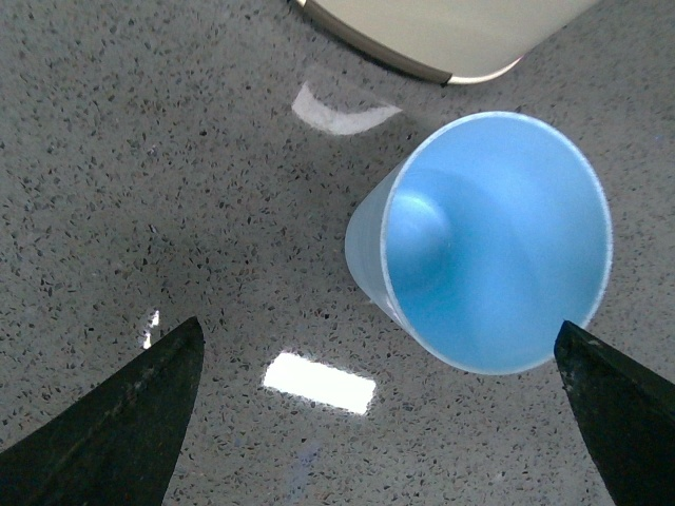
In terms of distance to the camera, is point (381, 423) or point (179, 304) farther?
point (381, 423)

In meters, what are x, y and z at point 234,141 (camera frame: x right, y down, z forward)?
(-0.045, -0.051, 0.183)

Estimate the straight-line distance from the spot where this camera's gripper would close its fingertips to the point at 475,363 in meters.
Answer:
0.039

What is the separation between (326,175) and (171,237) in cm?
7.3

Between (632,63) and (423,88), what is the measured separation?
13.4 cm

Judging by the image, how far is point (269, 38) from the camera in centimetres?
18.7

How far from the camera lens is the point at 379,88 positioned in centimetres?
20.0

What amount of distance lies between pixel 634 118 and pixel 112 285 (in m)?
0.286

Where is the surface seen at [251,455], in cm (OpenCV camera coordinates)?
(-3.8, 8.8, 18.7)

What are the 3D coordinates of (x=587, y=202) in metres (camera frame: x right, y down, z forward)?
(0.080, -0.018, 0.132)

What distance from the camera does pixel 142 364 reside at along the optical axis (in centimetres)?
8.1

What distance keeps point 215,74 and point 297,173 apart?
0.055 metres

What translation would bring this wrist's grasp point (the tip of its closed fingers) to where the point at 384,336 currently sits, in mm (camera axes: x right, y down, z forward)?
(12, 19, 99)

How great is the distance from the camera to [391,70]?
0.661ft

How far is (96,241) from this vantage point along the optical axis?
0.170 m

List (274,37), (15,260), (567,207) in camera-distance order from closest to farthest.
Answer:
(567,207), (15,260), (274,37)

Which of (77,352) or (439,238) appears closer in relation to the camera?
(77,352)

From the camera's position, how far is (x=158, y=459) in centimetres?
8.2

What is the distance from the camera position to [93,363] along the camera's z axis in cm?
17.1

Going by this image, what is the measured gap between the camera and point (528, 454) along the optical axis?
22.2 centimetres

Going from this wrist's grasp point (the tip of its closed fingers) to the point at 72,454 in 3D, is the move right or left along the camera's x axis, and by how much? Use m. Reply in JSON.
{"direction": "left", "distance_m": 0.049}

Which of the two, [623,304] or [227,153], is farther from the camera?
[623,304]

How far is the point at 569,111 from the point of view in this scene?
0.747 feet

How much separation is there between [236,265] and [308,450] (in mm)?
91

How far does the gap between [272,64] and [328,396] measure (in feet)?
0.502

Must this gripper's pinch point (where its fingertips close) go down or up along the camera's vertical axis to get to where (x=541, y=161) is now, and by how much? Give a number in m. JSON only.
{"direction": "up", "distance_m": 0.050}

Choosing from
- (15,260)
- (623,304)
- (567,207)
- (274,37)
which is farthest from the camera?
(623,304)
